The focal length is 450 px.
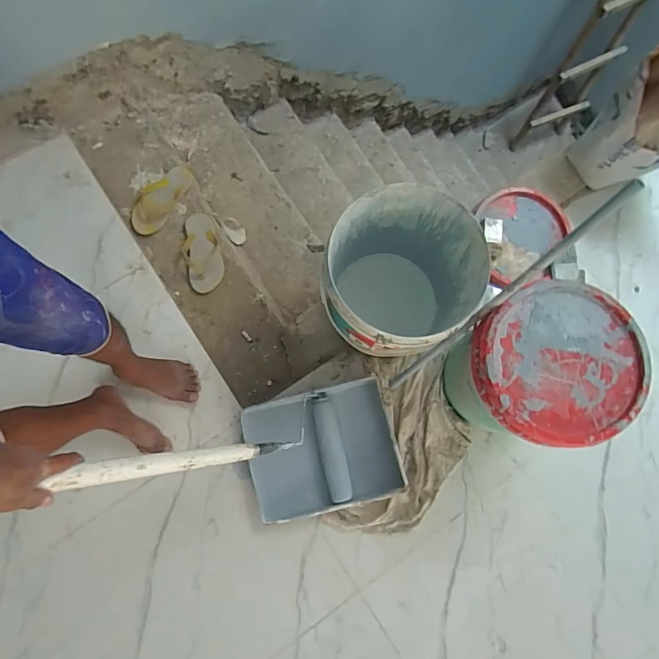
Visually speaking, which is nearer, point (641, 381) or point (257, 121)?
point (641, 381)

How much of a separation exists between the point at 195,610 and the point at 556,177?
4.867ft

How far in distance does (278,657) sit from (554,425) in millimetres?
794

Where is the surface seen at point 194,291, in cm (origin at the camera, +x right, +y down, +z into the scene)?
(-37.3, -10.6, 125.2)

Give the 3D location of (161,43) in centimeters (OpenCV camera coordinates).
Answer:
(-46.8, -79.7, 126.6)

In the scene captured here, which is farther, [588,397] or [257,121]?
[257,121]

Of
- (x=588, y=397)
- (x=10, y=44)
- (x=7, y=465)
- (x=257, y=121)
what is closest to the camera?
(x=7, y=465)

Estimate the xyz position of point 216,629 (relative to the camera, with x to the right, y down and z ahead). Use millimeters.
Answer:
(-256, 681, 1031)

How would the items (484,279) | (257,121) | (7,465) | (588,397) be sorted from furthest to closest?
(257,121), (484,279), (588,397), (7,465)

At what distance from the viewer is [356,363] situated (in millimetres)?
1199

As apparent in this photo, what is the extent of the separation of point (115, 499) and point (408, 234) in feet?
3.11

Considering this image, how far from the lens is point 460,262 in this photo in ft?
3.18

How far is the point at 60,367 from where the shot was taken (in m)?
1.18

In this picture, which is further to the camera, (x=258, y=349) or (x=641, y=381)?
(x=258, y=349)

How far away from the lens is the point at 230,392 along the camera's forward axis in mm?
1177

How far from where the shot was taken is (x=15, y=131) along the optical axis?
123.4 cm

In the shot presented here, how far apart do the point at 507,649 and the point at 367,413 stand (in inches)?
24.61

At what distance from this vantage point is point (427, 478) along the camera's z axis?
1115 mm

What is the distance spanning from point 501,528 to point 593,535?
0.21m

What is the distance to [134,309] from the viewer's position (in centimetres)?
121.3

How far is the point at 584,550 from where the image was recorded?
1.08 meters

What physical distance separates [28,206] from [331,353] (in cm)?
90.1

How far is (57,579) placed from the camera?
1.08m
